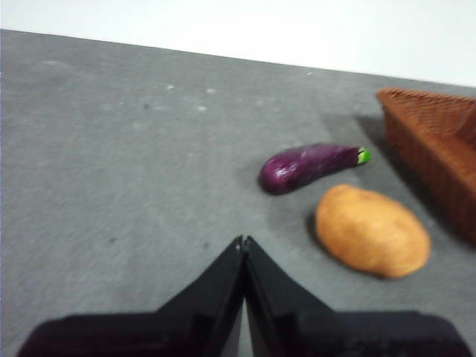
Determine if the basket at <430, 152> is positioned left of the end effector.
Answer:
No.
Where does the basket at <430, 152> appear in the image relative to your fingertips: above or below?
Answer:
Above.
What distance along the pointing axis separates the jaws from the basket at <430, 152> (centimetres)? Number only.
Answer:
23.4
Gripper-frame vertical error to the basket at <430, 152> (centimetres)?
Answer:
down 2.9
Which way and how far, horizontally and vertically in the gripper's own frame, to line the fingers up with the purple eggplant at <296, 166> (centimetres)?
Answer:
right 5.2, down 3.4
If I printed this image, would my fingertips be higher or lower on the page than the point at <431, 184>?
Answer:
Lower.
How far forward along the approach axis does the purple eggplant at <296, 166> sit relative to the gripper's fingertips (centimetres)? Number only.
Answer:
20.4
